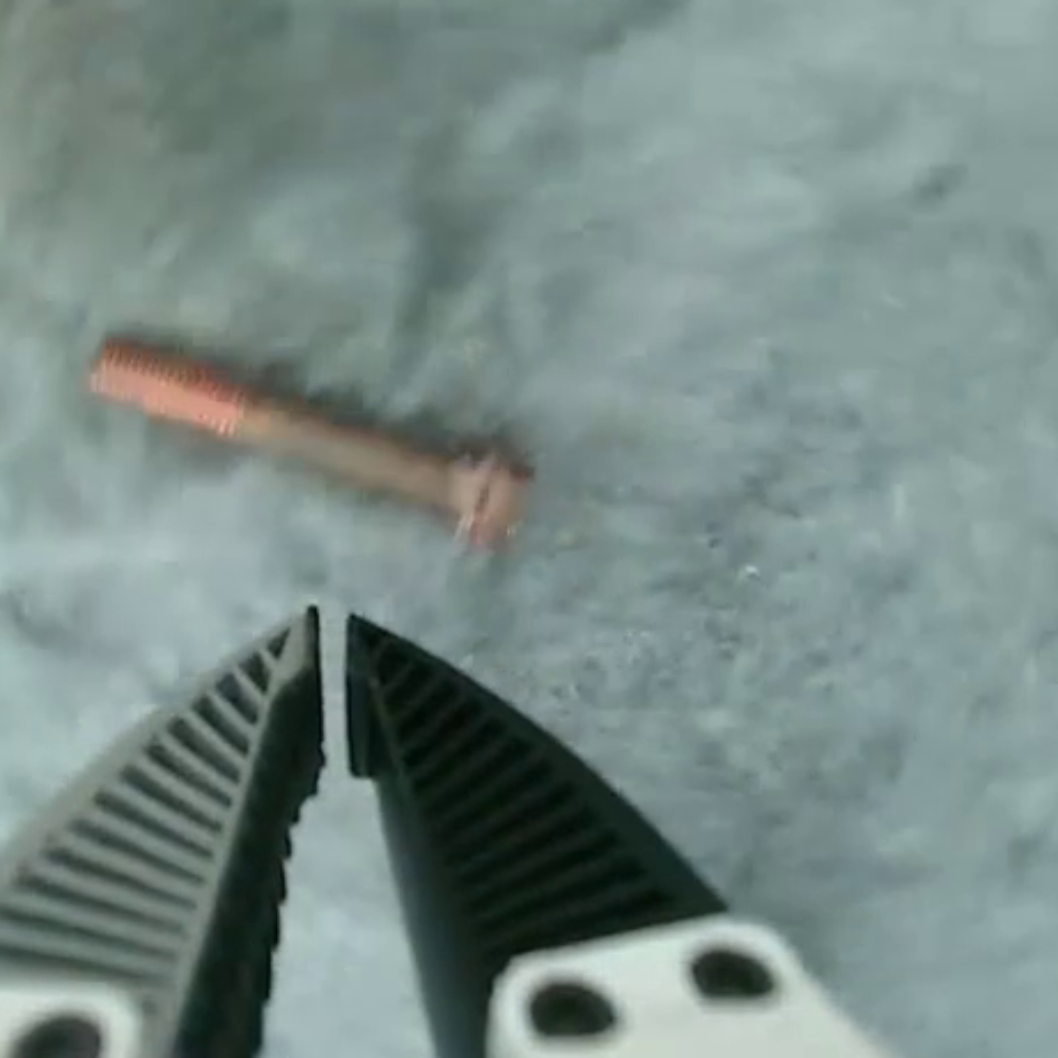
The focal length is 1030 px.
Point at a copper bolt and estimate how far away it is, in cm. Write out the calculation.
Location: (310, 437)
Edges: (102, 347), (520, 513)
Size in the image = sqrt((520 - 102)**2 + (513 - 347)**2) = 450 px
Actual size ~ 7.2 cm
Depth = focal length * actual size / size in the image = 1030 * 7.2 / 450 = 16.5 cm
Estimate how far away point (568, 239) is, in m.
0.154
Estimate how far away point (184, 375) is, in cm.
16.6
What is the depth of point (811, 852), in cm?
18.3
